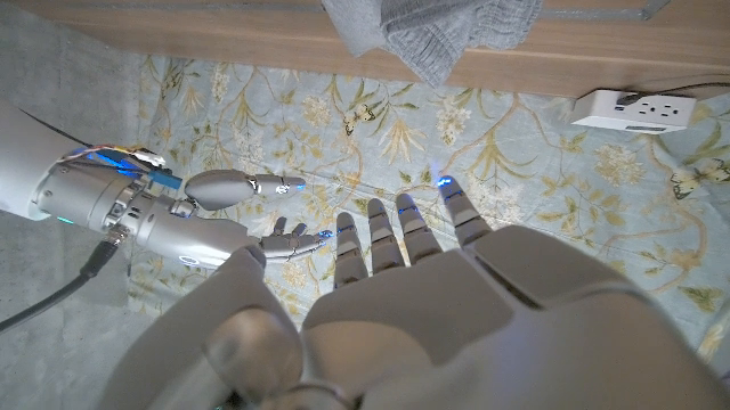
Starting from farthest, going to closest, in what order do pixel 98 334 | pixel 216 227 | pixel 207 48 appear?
1. pixel 98 334
2. pixel 207 48
3. pixel 216 227

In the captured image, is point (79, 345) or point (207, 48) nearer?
point (207, 48)

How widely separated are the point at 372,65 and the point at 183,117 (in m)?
0.664

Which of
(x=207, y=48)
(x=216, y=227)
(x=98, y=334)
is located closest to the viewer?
(x=216, y=227)

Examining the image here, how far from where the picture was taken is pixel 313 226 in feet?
2.355

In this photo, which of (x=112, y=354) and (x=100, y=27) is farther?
(x=112, y=354)

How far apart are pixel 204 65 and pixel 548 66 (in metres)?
0.887

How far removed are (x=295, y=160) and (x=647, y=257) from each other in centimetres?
81.1

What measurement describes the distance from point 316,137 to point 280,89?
168 mm

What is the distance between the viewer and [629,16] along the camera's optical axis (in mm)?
280

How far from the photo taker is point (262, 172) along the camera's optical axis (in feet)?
2.468

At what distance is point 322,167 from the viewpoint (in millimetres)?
693

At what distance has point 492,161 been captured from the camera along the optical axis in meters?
0.568

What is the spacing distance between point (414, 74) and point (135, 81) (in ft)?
3.176

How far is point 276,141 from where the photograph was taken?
72.9cm

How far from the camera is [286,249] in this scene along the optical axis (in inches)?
12.06

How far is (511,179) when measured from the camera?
56.0 centimetres

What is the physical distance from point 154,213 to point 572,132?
0.714 m

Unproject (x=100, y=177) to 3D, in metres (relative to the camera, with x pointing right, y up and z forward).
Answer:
(-0.245, 0.030, 0.241)

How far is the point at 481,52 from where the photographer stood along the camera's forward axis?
411mm

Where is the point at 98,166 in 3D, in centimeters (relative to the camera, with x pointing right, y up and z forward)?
(-24.8, 3.9, 24.2)

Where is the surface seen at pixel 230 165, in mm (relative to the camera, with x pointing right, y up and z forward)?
(-397, 130, 786)

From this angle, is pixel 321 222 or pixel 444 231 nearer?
pixel 444 231
